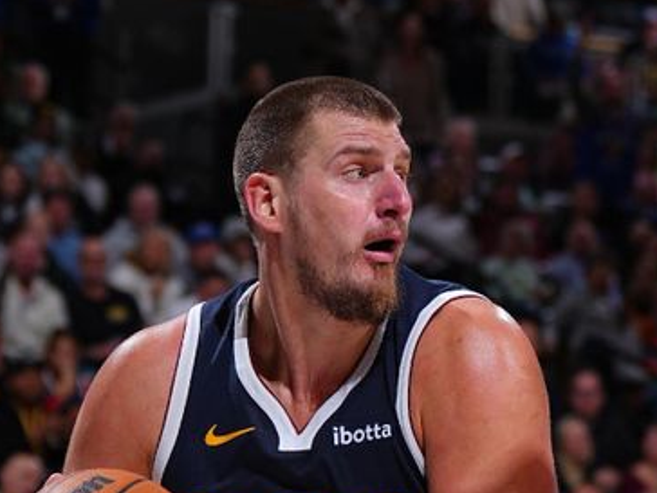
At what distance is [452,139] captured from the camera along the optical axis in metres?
17.4

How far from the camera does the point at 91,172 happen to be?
15640mm

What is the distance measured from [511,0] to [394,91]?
303cm

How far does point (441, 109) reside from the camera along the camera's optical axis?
1815 cm

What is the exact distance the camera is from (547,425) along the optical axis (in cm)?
430

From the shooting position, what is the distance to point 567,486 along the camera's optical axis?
43.3 ft

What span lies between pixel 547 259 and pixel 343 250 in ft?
41.5

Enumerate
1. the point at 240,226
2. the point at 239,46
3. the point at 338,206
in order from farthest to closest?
the point at 239,46, the point at 240,226, the point at 338,206

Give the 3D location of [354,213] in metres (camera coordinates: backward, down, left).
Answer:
(-4.35, -0.06, -0.05)

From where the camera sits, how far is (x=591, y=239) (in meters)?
16.8

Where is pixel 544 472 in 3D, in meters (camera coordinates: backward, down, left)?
(-4.17, 0.43, -0.41)

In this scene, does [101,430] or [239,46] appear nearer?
[101,430]

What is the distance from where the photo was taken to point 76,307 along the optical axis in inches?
520

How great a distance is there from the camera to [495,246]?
1659 centimetres

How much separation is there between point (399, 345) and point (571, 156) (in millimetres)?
14124

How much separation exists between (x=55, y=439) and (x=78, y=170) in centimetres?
393

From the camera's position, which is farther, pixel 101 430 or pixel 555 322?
pixel 555 322

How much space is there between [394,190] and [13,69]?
40.3 ft

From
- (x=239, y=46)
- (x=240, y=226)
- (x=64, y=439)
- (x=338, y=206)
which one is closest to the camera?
(x=338, y=206)

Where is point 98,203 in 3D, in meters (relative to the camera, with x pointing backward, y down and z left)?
(-15.25, -0.30, 1.59)

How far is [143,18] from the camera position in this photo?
1865 centimetres

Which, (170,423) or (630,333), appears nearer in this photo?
(170,423)

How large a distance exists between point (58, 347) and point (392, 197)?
8357 millimetres
